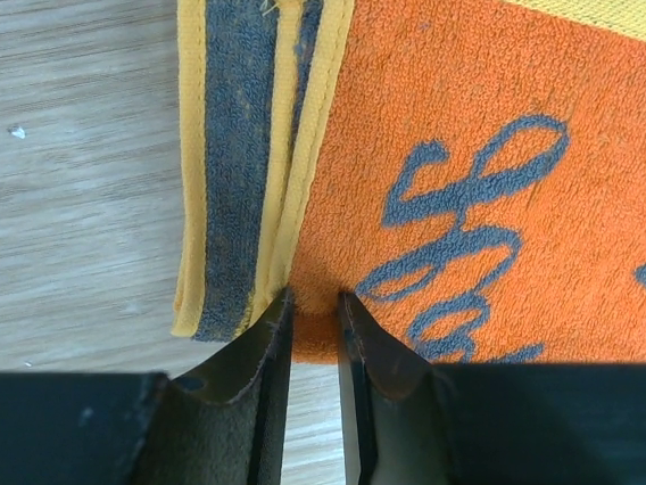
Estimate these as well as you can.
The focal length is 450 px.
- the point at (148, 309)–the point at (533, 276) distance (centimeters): 13.0
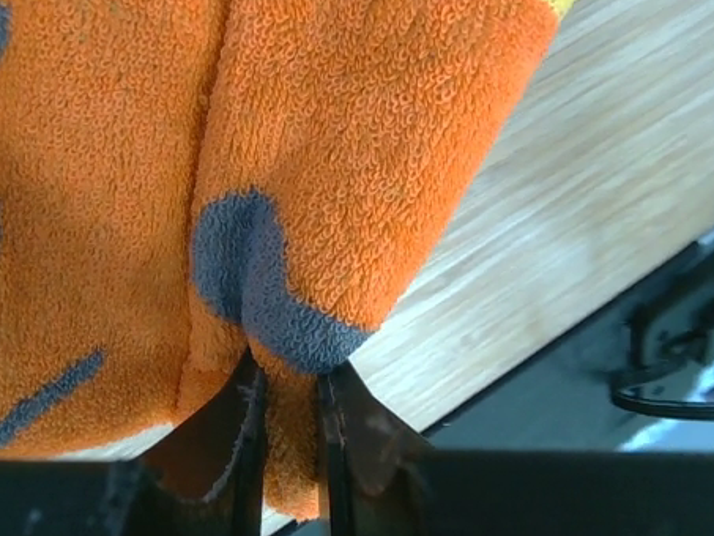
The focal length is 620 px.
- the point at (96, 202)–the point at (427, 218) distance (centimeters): 6.3
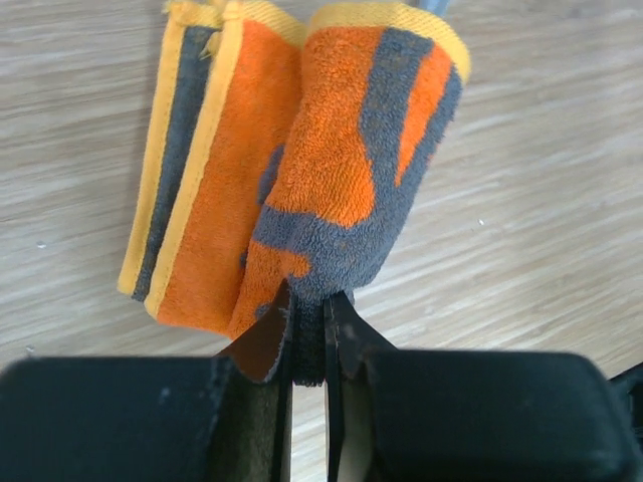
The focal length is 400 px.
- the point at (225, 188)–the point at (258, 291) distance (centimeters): 4.3
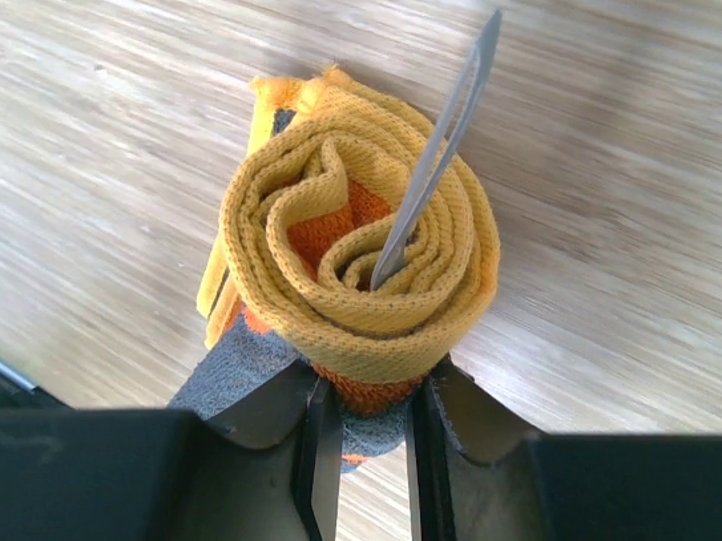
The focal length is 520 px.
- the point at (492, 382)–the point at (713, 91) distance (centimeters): 10.1
